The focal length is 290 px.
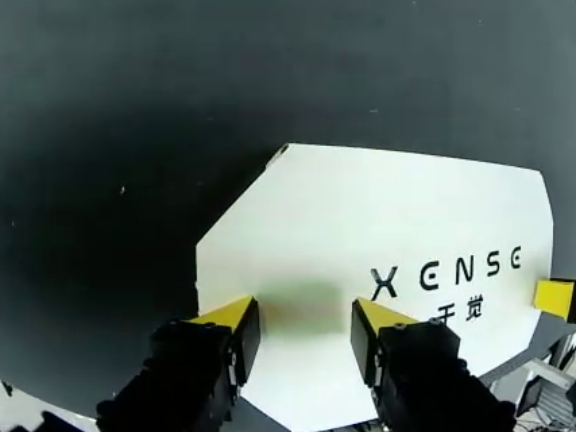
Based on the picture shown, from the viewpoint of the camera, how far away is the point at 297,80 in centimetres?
15.1

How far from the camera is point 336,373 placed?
0.139 meters

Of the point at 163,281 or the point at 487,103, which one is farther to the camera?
the point at 487,103

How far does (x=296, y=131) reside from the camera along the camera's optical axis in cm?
15.4

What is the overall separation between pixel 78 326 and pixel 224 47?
198 mm

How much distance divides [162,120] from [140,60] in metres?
0.043

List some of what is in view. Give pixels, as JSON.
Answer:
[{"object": "box", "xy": [414, 219]}]

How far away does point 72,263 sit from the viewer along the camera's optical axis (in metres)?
0.138

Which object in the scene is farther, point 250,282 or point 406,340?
point 250,282

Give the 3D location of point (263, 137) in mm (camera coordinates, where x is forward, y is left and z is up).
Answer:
(151, 14, 43)

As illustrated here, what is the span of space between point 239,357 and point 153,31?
17.7cm

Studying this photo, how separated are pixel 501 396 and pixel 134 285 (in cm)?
192.5

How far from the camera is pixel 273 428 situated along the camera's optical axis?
0.170 meters

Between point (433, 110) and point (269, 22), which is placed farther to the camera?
point (433, 110)

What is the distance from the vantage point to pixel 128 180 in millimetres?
141

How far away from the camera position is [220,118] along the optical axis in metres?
0.147

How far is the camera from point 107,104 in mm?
134

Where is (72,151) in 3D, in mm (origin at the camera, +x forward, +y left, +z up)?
(132, 131, 35)
